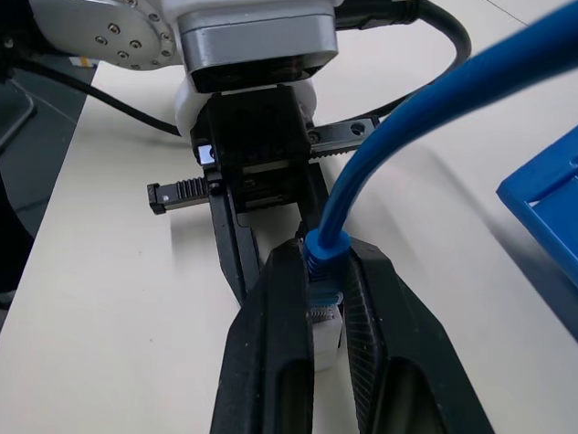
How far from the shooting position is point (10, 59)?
17.3 cm

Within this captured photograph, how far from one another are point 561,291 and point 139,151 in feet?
0.76

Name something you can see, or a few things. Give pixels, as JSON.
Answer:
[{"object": "thin light-blue network cable", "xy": [425, 111]}]

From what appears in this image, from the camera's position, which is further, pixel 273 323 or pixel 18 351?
pixel 18 351

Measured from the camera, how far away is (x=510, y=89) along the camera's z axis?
42 mm

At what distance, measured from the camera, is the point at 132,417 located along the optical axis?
0.13 meters

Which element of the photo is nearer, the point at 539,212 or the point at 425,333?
the point at 425,333

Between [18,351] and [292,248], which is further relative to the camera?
[18,351]

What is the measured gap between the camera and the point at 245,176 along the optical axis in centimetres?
14.4

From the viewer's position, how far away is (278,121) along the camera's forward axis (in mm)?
136

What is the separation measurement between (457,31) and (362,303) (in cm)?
11.1

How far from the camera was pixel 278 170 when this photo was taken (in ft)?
0.48

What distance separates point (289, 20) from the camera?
8.9 cm

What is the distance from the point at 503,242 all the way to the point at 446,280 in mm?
39

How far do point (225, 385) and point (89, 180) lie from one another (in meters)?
0.19

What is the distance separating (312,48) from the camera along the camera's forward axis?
9.3 cm

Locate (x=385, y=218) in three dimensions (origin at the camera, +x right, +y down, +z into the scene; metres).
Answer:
(0.050, 0.001, 0.188)

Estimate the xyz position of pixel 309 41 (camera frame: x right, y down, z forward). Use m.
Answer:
(0.005, -0.045, 0.092)
